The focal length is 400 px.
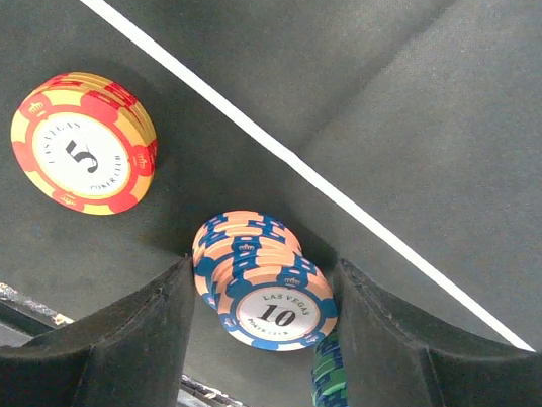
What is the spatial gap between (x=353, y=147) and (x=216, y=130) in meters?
0.043

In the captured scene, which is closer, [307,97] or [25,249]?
[307,97]

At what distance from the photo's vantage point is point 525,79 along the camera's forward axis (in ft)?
0.359

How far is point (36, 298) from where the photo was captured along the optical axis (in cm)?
17.4

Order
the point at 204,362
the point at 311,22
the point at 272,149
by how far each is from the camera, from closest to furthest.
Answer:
the point at 311,22 < the point at 272,149 < the point at 204,362

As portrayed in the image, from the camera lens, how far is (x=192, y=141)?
0.126m

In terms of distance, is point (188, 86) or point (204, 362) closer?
point (188, 86)

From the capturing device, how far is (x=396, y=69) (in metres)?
0.110

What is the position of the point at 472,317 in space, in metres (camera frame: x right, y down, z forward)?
(0.085, 0.048, 0.165)

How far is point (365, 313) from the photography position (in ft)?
0.329

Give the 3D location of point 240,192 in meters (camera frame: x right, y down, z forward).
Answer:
(-0.011, -0.004, 0.136)

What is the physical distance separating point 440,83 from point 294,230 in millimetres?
66

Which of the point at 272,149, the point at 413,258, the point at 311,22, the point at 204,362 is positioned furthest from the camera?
the point at 204,362

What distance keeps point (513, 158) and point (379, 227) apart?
0.046 metres

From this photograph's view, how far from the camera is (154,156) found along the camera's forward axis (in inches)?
4.75

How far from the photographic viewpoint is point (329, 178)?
0.429ft

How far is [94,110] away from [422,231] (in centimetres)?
11.2

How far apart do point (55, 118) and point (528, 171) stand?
5.56 inches

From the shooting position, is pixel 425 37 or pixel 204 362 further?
pixel 204 362

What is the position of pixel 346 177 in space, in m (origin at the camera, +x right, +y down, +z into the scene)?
(0.025, -0.008, 0.130)

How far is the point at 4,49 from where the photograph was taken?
0.112 metres

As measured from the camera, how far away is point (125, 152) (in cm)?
11.0

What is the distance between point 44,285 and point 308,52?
5.73 inches
